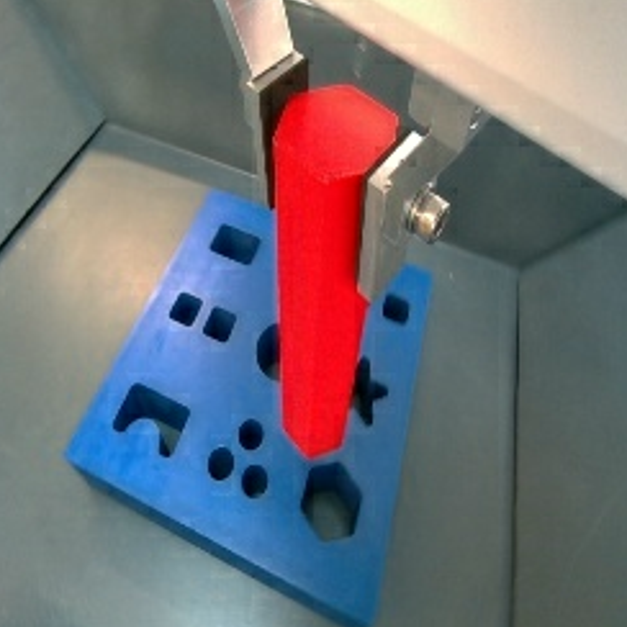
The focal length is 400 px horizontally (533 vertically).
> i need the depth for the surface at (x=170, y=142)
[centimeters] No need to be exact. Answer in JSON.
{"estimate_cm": 51}
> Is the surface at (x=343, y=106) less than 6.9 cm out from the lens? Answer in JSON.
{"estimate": false}
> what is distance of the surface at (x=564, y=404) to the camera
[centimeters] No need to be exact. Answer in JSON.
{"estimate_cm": 34}
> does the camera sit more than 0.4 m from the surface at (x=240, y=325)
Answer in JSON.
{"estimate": false}
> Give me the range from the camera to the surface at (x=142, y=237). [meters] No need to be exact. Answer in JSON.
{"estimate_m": 0.44}
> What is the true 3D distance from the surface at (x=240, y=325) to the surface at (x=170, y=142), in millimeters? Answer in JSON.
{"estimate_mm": 272}
